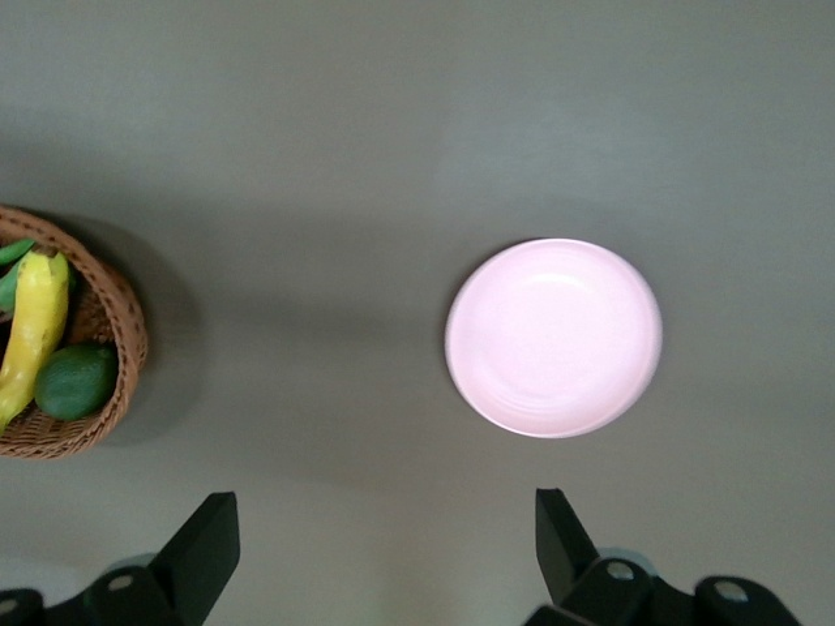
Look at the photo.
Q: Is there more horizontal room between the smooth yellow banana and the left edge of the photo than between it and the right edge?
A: No.
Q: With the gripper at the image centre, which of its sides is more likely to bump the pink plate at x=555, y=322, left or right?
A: Right.
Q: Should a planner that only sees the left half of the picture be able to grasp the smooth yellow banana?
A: Yes.
